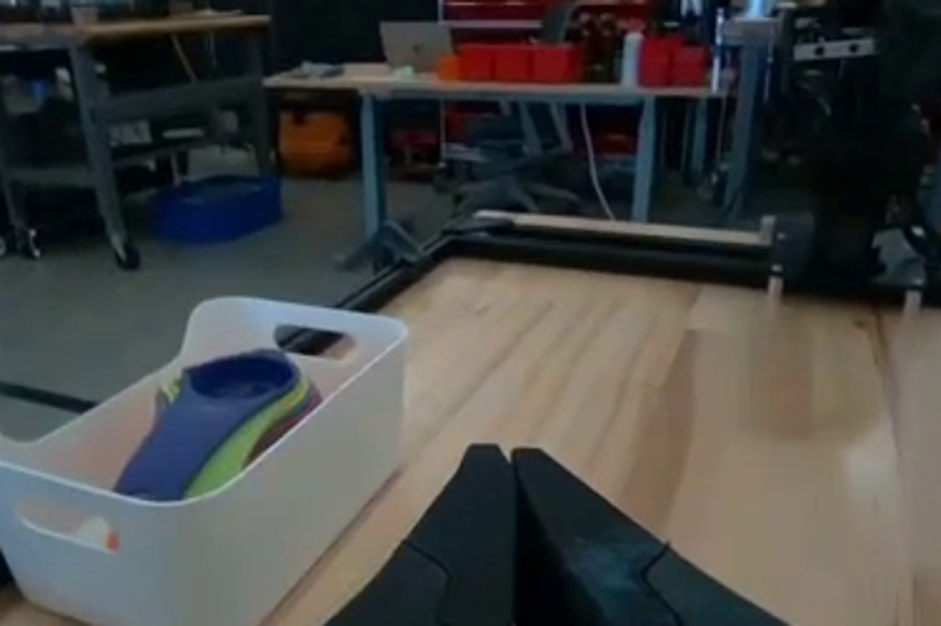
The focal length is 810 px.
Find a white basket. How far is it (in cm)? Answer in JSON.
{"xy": [201, 562], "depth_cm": 30.5}
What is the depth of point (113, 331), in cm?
297.0
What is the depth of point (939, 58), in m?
0.471
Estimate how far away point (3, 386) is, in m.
2.573
